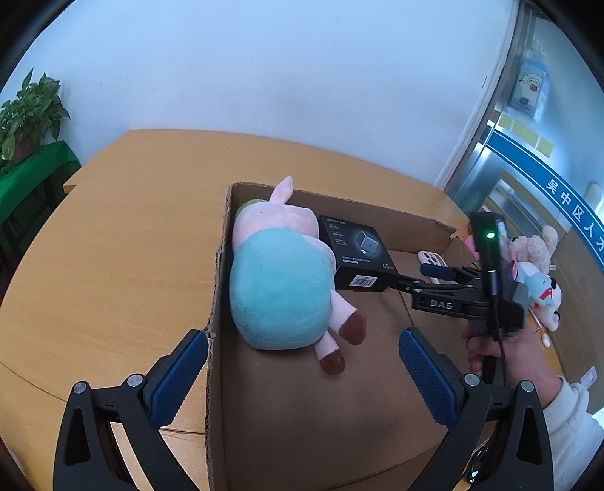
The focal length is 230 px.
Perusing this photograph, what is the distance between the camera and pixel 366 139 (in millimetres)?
763

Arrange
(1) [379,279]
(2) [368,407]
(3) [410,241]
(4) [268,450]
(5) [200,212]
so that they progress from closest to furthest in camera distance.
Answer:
(4) [268,450] → (2) [368,407] → (1) [379,279] → (5) [200,212] → (3) [410,241]

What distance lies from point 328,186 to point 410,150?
0.547 metres

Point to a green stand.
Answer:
(36, 171)

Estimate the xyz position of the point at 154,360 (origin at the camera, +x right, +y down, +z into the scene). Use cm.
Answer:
(-14.5, 9.6, 17.9)

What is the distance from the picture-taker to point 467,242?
53.4cm

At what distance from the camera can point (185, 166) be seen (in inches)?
17.36

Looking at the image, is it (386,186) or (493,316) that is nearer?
(493,316)

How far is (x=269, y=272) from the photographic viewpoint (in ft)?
0.569

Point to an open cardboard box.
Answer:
(223,264)

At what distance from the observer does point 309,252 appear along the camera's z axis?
0.631 ft

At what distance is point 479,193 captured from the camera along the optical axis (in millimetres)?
835

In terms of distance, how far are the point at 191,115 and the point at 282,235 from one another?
69.1 centimetres

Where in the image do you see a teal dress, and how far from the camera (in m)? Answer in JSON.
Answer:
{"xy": [279, 280], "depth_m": 0.171}

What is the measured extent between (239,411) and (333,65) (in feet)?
2.821

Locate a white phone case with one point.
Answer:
[429,259]

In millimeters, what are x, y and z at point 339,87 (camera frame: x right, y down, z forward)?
(125, -580, 601)

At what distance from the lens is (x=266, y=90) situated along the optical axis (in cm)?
58.2

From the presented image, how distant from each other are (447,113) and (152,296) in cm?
111.7

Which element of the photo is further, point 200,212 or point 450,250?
point 450,250

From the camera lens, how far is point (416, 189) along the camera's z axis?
0.787 m
